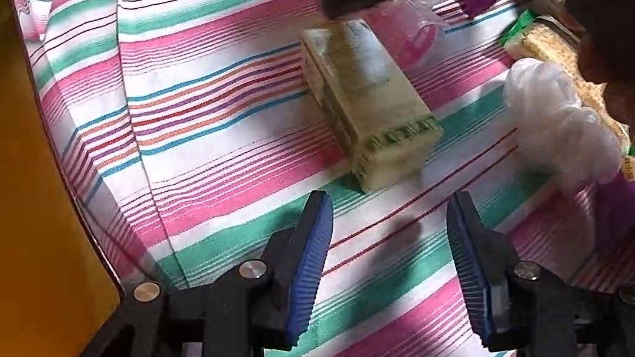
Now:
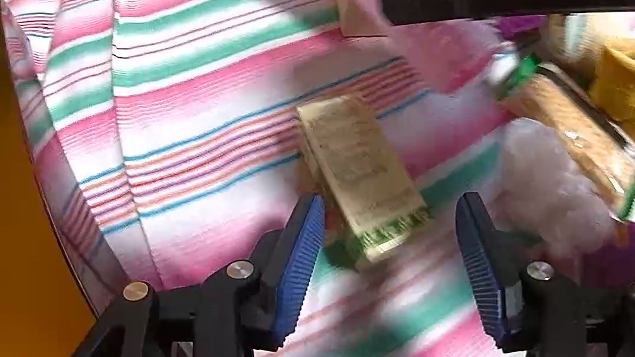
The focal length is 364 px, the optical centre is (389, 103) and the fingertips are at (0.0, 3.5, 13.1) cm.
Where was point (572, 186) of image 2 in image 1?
[581, 115]
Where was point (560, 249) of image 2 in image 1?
[573, 179]
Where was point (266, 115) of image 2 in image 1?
[272, 56]
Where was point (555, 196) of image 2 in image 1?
[565, 125]
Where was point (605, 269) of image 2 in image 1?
[617, 206]
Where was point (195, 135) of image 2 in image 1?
[201, 76]
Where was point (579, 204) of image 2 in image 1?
[590, 131]
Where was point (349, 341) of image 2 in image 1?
[363, 280]
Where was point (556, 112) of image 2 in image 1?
[556, 55]
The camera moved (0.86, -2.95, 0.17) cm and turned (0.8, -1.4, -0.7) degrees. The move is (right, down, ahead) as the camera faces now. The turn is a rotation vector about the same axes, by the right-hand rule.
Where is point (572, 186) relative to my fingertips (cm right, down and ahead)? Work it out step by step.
Same point in image 1: (581, 115)
Lens distortion: too large to triangulate
Depth ~ 15.1 cm
Right of the camera ~ 8.5 cm
Down from the camera ~ 3.8 cm
Offset = (right, down, depth) - fingertips = (8.5, 3.8, 15.1) - (0.0, 3.5, 13.1) = (8.5, 0.3, 2.0) cm
Would the fingertips close on that exact spot? no
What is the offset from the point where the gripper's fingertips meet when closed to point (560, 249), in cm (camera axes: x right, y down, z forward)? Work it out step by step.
Same point in image 1: (573, 179)
Lens distortion: too large to triangulate
Depth ~ 14.8 cm
Right of the camera ~ 8.1 cm
Down from the camera ~ 6.9 cm
Offset = (right, down, depth) - fingertips = (8.1, 6.9, 14.8) - (0.0, 3.5, 13.1) = (8.1, 3.4, 1.7) cm
Would the fingertips close on that exact spot? no
